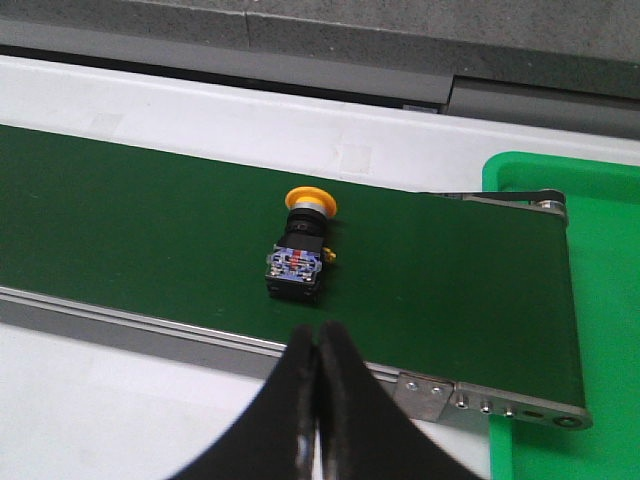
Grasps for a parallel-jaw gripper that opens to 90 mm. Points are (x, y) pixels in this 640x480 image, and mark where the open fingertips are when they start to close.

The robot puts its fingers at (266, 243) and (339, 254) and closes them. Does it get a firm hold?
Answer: Yes

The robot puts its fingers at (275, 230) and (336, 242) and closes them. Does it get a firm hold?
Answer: Yes

